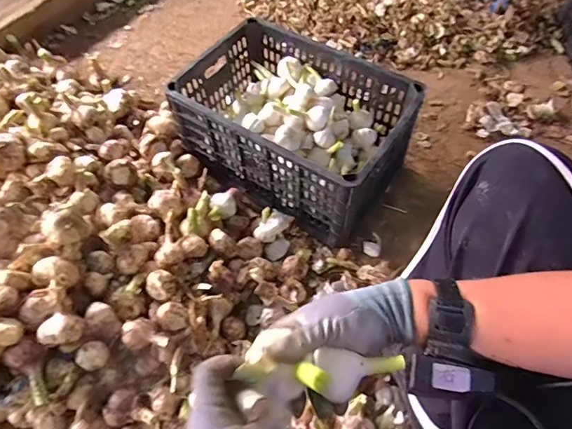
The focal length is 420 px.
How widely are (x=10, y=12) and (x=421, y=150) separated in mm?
1271

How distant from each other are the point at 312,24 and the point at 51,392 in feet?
3.88

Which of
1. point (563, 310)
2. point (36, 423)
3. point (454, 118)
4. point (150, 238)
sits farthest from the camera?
point (454, 118)

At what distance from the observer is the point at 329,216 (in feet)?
2.67

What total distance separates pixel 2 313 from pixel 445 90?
3.709 ft

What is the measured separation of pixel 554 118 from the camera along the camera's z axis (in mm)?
1093

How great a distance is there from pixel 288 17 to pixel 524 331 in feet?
4.09

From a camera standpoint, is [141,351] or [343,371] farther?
[141,351]

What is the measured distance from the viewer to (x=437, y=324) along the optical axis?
14.84 inches

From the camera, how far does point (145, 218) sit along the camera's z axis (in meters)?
0.81

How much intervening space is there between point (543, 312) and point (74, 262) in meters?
0.67

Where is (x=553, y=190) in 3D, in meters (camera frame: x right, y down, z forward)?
(0.267, -0.024, 0.423)

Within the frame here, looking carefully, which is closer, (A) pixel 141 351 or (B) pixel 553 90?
(A) pixel 141 351

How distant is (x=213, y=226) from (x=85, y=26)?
1.04 m

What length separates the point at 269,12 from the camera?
1369 millimetres

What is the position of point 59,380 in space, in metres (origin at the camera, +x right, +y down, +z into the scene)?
(-0.343, 0.250, 0.634)

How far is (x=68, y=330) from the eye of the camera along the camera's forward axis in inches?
24.10

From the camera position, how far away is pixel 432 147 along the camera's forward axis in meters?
1.04

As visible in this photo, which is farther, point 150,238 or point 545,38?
point 545,38

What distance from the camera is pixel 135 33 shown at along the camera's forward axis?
1.39 meters

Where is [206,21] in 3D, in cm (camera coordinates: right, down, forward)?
(-27.2, -66.0, 142.1)

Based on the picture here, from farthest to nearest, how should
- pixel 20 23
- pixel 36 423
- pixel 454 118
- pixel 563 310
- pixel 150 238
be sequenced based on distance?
1. pixel 20 23
2. pixel 454 118
3. pixel 150 238
4. pixel 36 423
5. pixel 563 310

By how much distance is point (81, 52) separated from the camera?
52.15 inches
